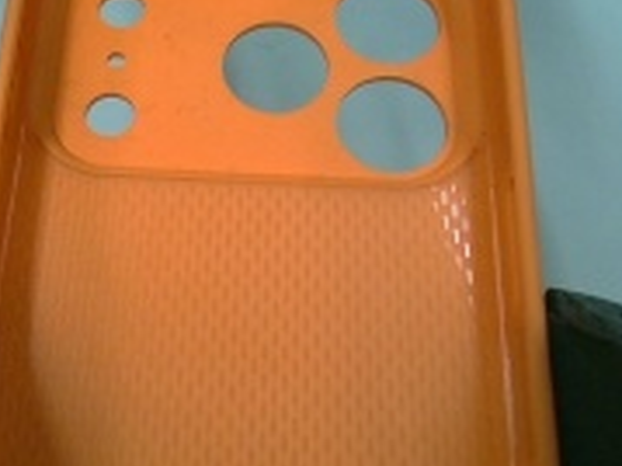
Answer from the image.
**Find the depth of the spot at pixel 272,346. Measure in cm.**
8.9 centimetres

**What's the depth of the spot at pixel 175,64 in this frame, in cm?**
10.2 centimetres

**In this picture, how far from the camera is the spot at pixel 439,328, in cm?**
9.3 centimetres

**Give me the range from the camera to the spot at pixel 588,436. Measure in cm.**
8.3 centimetres

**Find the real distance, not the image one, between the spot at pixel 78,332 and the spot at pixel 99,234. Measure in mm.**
13 millimetres

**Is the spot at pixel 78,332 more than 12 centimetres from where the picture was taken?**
nope

